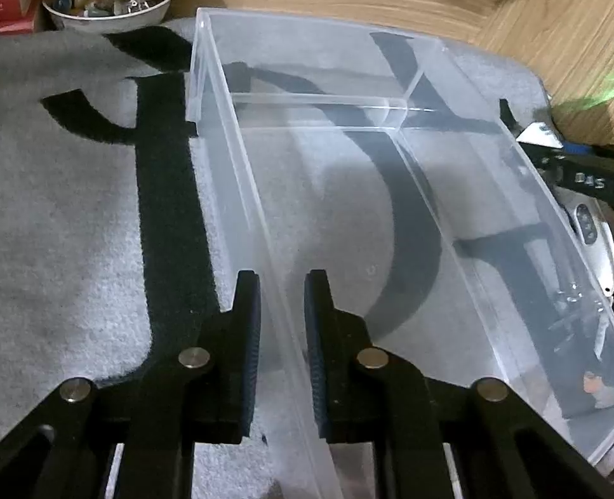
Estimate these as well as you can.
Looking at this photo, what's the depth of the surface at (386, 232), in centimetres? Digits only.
22.6
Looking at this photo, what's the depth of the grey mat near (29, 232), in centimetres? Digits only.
15.5
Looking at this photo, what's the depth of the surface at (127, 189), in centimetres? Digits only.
18.5
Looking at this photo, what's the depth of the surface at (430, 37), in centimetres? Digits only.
21.5
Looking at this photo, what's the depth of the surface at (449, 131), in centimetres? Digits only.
23.1
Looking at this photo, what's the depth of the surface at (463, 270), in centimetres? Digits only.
22.8
